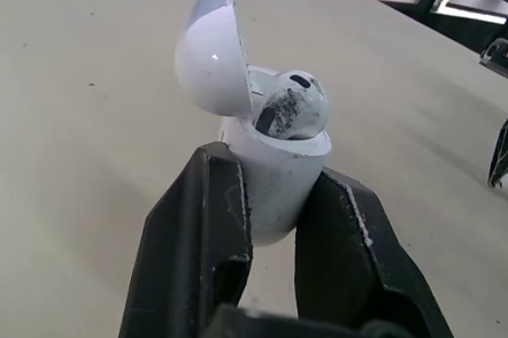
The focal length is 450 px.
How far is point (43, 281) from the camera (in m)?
0.141
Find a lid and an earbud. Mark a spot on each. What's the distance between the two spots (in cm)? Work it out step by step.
Lid: at (212, 70), depth ≈ 7.4 cm
Earbud: at (293, 110), depth ≈ 8.1 cm
Gap in the image plane ≈ 1.5 cm
Depth gap = 8.1 − 7.4 = 0.7 cm
Total distance = √(gap in the image plane² + depth gap²) = √(1.5² + 0.7²) = 1.7 cm
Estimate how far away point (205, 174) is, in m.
0.075
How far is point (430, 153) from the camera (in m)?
0.313
